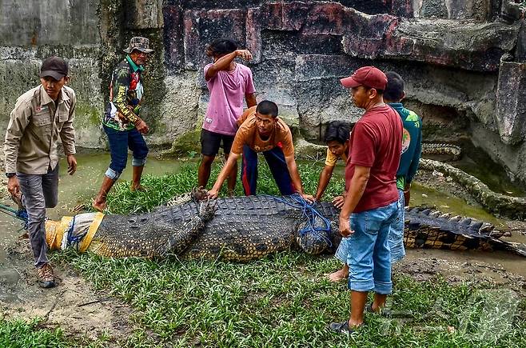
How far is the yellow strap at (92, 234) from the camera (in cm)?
539.1
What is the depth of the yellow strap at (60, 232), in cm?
535.2
